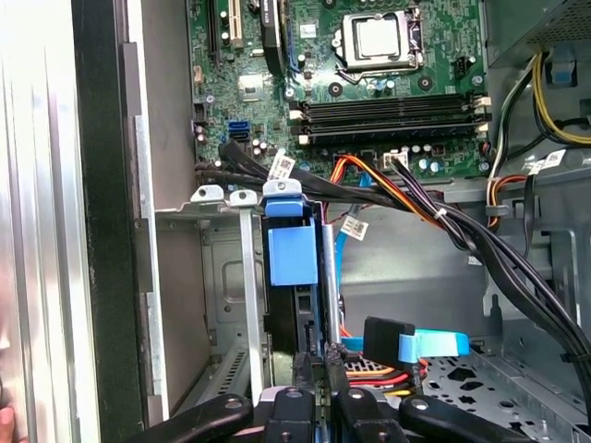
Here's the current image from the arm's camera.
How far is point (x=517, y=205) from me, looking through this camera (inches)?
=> About 10 inches
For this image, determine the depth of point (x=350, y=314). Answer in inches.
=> About 13 inches
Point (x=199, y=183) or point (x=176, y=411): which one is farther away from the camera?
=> Point (x=199, y=183)
